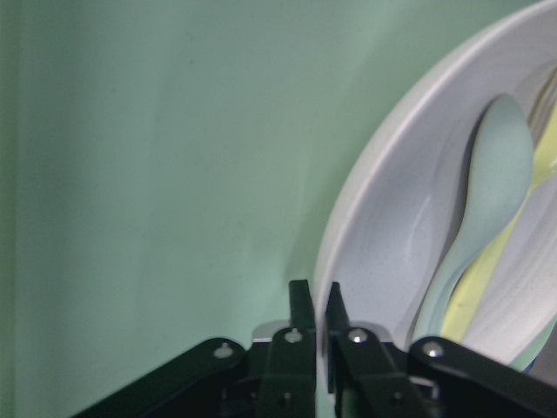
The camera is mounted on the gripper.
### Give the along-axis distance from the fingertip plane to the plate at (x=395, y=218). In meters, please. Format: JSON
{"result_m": 0.029}

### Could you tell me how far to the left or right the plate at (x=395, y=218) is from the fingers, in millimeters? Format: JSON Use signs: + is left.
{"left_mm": -37}

